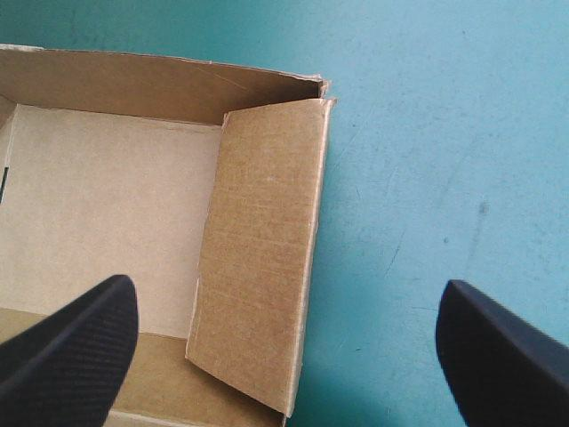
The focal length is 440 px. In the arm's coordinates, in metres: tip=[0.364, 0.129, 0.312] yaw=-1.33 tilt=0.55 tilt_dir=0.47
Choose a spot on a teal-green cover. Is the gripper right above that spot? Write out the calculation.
Teal-green cover: at (444, 133)
Going straight down, the gripper lands at: (322, 282)
Error right in the picture: about 0.097 m
Error up in the picture: about 0.120 m
Picture right, in the arm's axes = (cos(yaw), sin(yaw)) = (cos(-1.33), sin(-1.33)) = (0.238, -0.971)
Picture up, in the arm's axes = (-sin(yaw), cos(yaw)) = (0.971, 0.238)
Move = error right * picture right + error up * picture up = 0.097 * (0.238, -0.971) + 0.120 * (0.971, 0.238) = (0.140, -0.066) m
New position = tip + move = (0.364, 0.129) + (0.140, -0.066) = (0.504, 0.063) m
Length of the move = sqrt(0.140^2 + (-0.066)^2) = 0.155 m
Lined up (within 0.02 m)? 0.155 >= 0.02, so no
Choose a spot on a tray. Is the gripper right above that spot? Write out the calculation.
Tray: at (108, 197)
Going straight down, the gripper lands at: (322, 282)
Error right in the picture: about -0.180 m
Error up in the picture: about 0.067 m
Picture right, in the arm's axes = (cos(yaw), sin(yaw)) = (cos(-1.33), sin(-1.33)) = (0.238, -0.971)
Picture up, in the arm's axes = (-sin(yaw), cos(yaw)) = (0.971, 0.238)
Move = error right * picture right + error up * picture up = -0.180 * (0.238, -0.971) + 0.067 * (0.971, 0.238) = (0.022, 0.191) m
New position = tip + move = (0.364, 0.129) + (0.022, 0.191) = (0.386, 0.320) m
Length of the move = sqrt(0.022^2 + 0.191^2) = 0.192 m
Lined up (within 0.02 m)? 0.192 >= 0.02, so no
